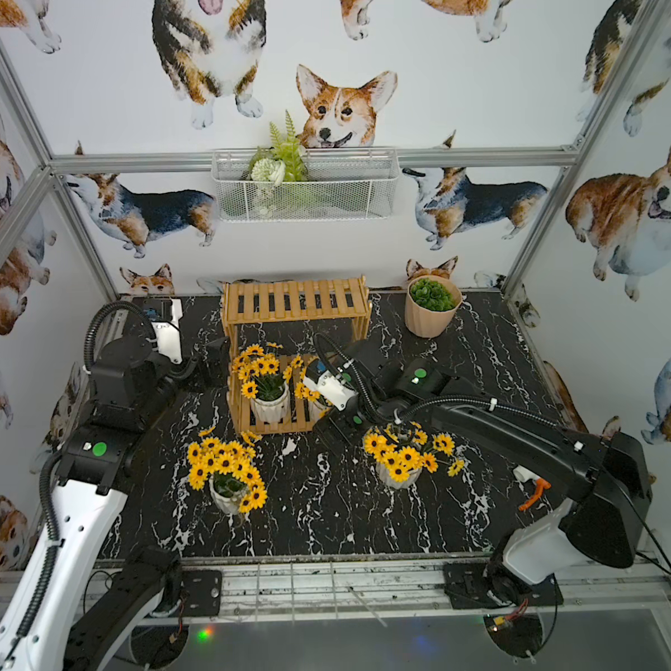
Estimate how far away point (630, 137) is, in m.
0.836
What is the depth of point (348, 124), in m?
0.910
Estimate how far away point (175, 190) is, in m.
1.024
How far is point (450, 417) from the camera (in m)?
0.520
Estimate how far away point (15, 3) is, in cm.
73.4
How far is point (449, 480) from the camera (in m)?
0.888
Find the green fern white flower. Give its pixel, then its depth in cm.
(284, 161), 83.5 cm
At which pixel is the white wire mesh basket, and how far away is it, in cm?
(354, 183), 86.0 cm
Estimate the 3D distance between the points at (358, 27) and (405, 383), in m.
0.671
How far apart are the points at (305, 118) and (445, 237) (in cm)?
51.0
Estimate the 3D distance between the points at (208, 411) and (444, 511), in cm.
56.1
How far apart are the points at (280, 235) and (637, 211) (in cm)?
77.9
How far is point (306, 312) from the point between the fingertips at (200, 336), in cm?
22.9
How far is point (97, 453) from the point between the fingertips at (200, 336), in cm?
26.8
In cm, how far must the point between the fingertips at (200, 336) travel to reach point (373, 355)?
28.3
